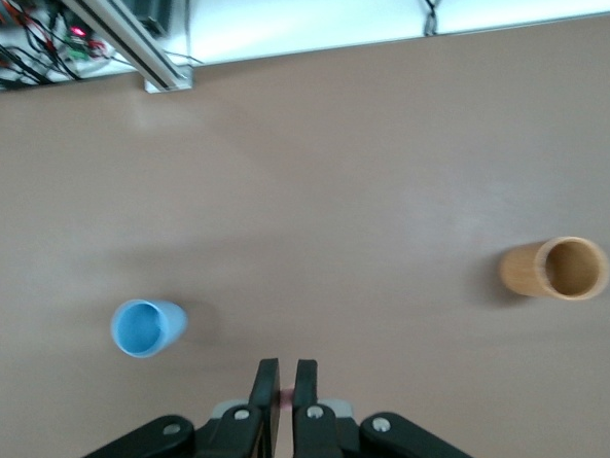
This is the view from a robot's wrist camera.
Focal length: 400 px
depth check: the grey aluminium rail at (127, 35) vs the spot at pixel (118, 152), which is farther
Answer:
The spot at pixel (118, 152).
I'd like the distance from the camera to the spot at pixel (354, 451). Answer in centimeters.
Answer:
11 centimeters.
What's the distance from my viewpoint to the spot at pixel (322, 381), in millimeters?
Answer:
634 millimeters.
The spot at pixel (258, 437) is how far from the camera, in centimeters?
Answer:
11 centimeters.
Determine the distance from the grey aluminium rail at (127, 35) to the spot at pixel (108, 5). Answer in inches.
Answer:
3 inches.
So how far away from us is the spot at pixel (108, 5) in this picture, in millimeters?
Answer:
464 millimeters.
